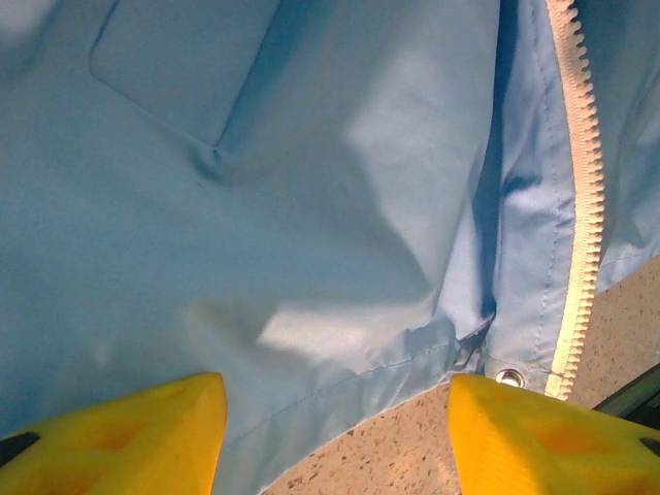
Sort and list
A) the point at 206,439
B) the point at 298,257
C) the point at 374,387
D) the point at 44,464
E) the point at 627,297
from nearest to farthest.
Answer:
1. the point at 44,464
2. the point at 206,439
3. the point at 298,257
4. the point at 374,387
5. the point at 627,297

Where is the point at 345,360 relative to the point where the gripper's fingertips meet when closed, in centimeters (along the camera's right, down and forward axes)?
(0.4, 0.2, 3.4)

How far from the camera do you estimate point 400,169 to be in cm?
11.4

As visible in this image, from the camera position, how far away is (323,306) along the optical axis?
111 mm

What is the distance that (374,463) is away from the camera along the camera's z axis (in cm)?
16.5

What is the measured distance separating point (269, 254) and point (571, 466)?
0.073m

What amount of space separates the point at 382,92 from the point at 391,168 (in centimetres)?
2.0

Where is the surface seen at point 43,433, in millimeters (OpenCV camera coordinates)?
(-47, 31, 65)

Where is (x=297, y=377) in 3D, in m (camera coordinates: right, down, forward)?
(-0.009, 0.038, 0.117)

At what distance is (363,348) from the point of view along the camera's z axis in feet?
0.424

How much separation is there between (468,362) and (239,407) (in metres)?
0.103

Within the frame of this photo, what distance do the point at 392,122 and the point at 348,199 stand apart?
2.4 cm

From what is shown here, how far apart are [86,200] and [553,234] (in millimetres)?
137

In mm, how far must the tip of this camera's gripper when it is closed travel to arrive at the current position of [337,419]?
49

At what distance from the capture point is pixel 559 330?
0.469ft

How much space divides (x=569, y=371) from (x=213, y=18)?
0.161 m

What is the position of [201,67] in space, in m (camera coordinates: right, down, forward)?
(-0.029, -0.040, 0.089)

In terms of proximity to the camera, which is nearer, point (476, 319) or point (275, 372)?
point (275, 372)

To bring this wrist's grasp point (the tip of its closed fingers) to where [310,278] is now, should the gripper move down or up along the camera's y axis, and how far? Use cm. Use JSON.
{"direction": "up", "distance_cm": 2.6}

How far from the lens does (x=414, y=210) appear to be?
119 millimetres

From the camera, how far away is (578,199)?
0.419 feet

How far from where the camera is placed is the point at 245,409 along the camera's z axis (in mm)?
108

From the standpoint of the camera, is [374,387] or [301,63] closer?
[301,63]

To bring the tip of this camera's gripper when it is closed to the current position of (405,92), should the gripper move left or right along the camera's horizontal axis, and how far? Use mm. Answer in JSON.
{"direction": "right", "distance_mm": 19}

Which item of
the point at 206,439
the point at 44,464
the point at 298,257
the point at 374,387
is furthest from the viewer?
the point at 374,387

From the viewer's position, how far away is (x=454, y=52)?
110 mm
